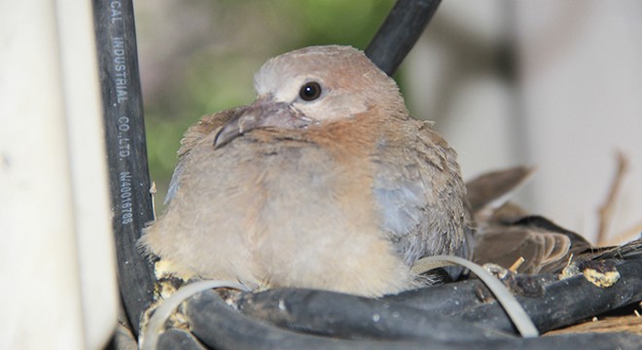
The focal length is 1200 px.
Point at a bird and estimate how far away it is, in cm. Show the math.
Location: (314, 185)
Edges: (145, 228), (460, 170)
Apparent span = sqrt((460 - 145)**2 + (228 - 170)**2) = 320 px
Real span ~ 8.1 cm
Depth = focal length * real span / apparent span = 1200 * 8.1 / 320 = 30.4 cm
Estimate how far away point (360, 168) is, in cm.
30.0
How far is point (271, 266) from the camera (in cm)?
29.3
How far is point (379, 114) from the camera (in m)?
0.329
